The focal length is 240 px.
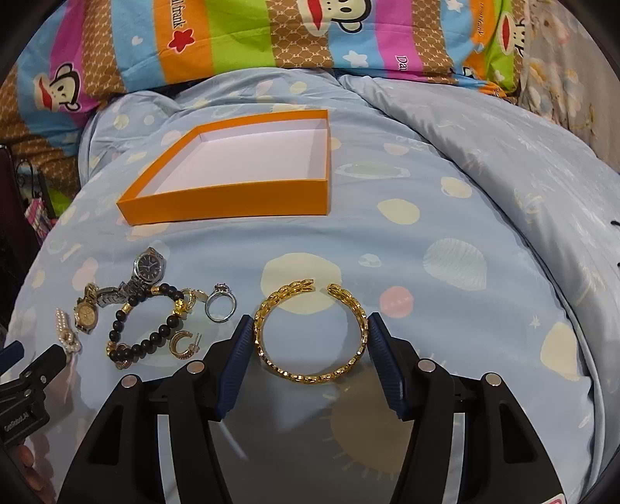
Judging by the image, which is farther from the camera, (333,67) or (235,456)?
(333,67)

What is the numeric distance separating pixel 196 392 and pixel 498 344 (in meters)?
0.151

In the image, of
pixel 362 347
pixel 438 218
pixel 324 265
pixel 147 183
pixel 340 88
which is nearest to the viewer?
pixel 362 347

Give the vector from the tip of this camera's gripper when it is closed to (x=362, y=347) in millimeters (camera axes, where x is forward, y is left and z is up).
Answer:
(-17, -24, -7)

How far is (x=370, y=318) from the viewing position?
0.372 ft

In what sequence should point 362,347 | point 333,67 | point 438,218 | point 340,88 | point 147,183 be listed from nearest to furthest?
1. point 362,347
2. point 438,218
3. point 147,183
4. point 340,88
5. point 333,67

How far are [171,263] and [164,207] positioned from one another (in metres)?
0.058

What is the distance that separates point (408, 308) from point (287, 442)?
9.5 centimetres

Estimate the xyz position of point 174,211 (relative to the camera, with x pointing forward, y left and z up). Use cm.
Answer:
(18.1, 11.9, 4.3)

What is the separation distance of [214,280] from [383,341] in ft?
0.359

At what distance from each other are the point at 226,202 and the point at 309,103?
0.993 ft

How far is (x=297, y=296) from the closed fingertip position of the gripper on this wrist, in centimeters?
2.0

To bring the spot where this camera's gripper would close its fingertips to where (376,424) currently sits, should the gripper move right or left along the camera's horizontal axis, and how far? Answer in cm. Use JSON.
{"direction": "right", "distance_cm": 2.9}

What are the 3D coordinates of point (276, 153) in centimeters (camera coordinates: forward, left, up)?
(26.2, 4.1, 12.7)

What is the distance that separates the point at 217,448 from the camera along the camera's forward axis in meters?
0.083

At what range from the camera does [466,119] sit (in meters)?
0.273

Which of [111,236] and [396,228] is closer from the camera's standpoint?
[396,228]

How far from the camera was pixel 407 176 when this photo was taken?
0.213m

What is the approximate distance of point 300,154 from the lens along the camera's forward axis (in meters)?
0.254

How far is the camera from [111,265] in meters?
0.164

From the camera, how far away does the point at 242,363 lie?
0.305 ft

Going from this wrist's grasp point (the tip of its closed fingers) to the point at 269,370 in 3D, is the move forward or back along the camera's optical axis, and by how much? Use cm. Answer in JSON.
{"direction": "back", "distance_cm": 1.8}

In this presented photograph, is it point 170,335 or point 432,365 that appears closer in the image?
point 432,365

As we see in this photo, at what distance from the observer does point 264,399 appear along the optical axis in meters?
0.101

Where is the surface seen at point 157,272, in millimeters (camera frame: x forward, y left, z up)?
(151, 114, -8)

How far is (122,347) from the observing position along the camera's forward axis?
11.4 cm

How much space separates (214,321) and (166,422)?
0.067 meters
